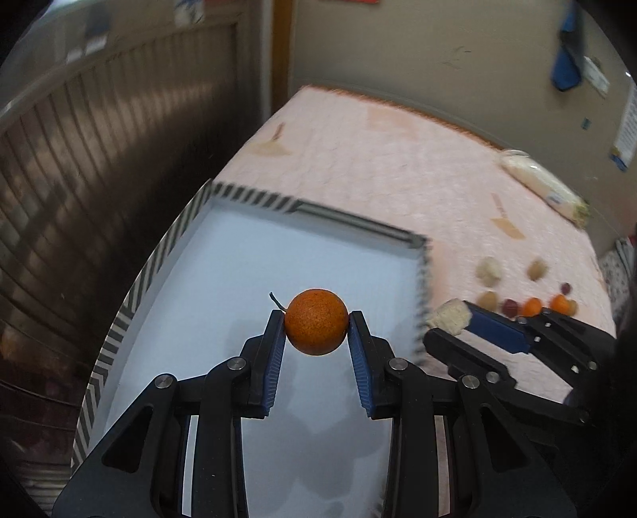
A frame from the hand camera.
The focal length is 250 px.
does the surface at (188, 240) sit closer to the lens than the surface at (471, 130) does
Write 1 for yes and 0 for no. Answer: 1
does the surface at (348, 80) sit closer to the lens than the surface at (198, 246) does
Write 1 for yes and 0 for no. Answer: 0
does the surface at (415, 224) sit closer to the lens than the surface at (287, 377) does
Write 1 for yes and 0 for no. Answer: 0
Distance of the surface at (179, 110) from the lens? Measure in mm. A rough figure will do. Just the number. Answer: 316
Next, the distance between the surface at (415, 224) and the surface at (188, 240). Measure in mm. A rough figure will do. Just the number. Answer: 246
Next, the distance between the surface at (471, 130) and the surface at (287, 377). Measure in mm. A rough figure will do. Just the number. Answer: 819
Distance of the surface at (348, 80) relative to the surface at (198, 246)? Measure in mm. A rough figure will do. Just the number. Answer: 667
